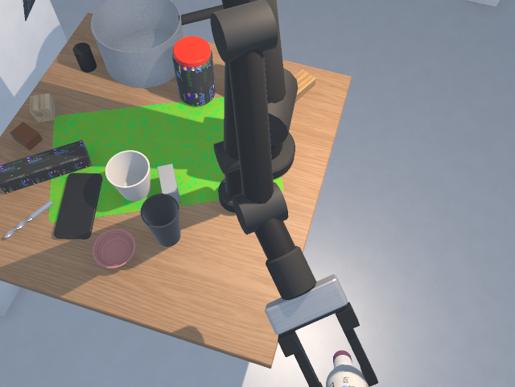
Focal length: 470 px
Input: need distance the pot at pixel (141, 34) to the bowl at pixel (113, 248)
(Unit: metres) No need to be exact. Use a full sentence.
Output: Going straight from the pot at pixel (141, 34) to the bowl at pixel (113, 248) covers 0.6 metres.
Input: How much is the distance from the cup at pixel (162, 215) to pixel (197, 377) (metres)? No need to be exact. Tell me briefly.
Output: Straight-line distance, the cup at pixel (162, 215) to pixel (197, 377): 0.7 metres.
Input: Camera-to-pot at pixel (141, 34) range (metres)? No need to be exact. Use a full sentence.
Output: The pot at pixel (141, 34) has a depth from the camera of 1.2 metres.
